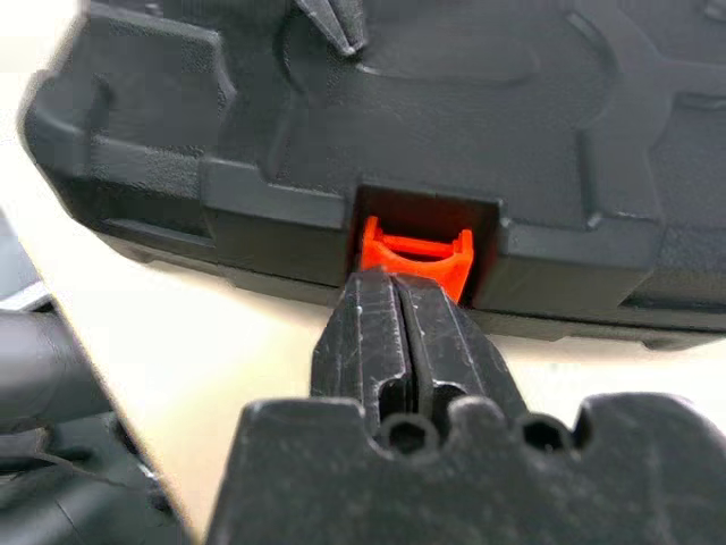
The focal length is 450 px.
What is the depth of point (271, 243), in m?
0.113
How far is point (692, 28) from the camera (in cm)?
12.9
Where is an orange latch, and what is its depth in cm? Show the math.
Pixel: (413, 249)
Endpoints: (361, 252), (471, 266)
Apparent size = √((471 − 361)² + (266 − 252)²) = 111 px
Physical size ≈ 2.4 cm
Depth = focal length × physical size / apparent size = 450 × 2.4 / 111 = 9.7 cm
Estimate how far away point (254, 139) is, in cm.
10.9
